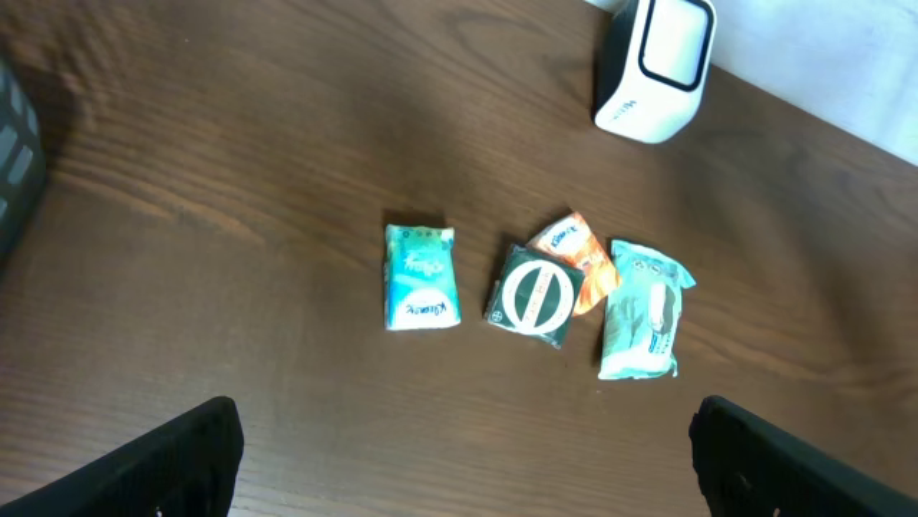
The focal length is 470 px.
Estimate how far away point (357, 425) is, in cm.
32.7
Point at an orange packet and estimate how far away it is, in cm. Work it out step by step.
Position in the image: (565, 241)
Endpoints: (552, 225), (600, 300)
Apparent size = √((600 − 552)² + (300 − 225)²) = 89 px
Actual size ≈ 7.4 cm
Depth = focal length × actual size ÷ apparent size = 470 × 7.4 ÷ 89 = 39.1 cm
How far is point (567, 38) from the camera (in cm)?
47.7
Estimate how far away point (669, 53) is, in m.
0.420
